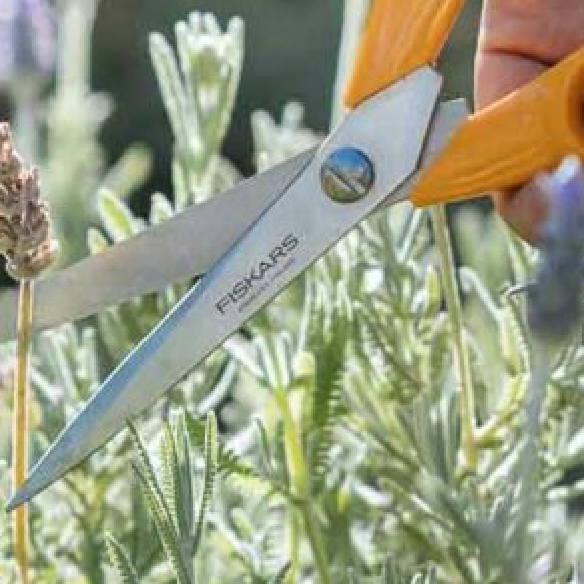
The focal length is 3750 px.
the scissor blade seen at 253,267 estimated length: 12 centimeters
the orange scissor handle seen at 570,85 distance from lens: 75 centimeters
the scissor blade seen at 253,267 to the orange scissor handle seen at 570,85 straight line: 8 centimeters
